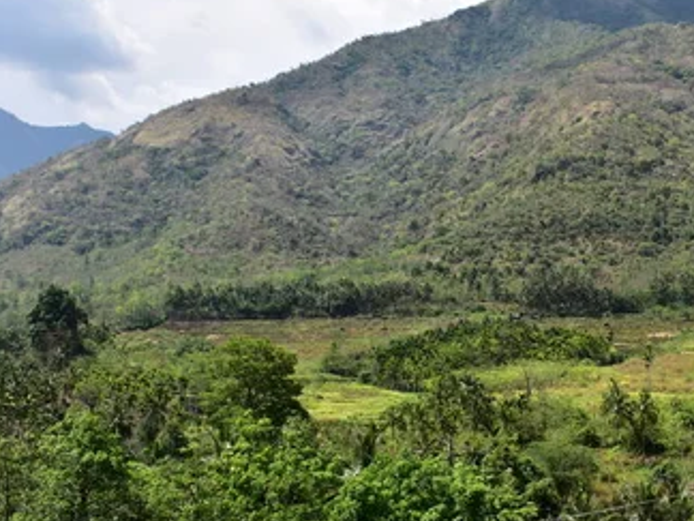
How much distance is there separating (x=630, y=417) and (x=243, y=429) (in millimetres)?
39665

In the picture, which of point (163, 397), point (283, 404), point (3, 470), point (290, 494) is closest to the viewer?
point (290, 494)

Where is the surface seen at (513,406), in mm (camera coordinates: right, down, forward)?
(14674, 12867, 71579)

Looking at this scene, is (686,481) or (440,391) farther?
(440,391)

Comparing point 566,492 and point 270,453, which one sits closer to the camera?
point 270,453

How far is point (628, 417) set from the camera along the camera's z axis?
6601 centimetres

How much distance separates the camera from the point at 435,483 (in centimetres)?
2883

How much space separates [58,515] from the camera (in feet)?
111

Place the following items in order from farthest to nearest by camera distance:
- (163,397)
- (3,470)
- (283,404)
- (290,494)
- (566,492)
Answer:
(163,397), (283,404), (566,492), (3,470), (290,494)

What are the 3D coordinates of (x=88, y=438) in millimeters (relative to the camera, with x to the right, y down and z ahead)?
(-9974, 6966, 34138)

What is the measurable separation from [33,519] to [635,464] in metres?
45.8

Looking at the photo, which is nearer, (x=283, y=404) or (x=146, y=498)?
(x=146, y=498)

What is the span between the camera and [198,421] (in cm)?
7636

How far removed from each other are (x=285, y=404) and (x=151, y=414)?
1734 centimetres

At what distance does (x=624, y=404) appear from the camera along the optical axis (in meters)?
67.8

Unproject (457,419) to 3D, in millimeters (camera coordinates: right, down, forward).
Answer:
(9062, 12906, 66683)

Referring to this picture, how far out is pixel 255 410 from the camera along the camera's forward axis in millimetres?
63435

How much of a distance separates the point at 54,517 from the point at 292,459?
931 centimetres

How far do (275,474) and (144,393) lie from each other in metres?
49.5

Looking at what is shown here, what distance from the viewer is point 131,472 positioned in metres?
35.5

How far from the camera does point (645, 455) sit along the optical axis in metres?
65.1

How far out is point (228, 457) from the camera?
36.1 m

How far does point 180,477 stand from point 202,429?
20.9m
